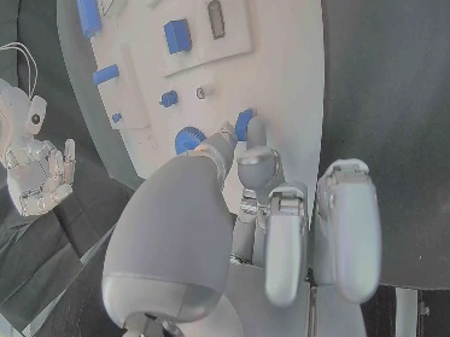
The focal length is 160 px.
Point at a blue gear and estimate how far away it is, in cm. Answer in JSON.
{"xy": [190, 137], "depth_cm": 19.1}
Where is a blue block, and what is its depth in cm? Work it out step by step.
Position in the image: (177, 33)
Edge pixels: (174, 20), (181, 51)
Size in the image = √((181 − 174)² + (51 − 20)²) = 32 px
True size ≈ 2.3 cm
Depth = focal length × true size ÷ size in the image = 160 × 2.3 ÷ 32 = 11.5 cm
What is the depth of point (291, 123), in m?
0.13
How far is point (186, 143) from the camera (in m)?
0.20
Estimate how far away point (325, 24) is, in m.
0.08
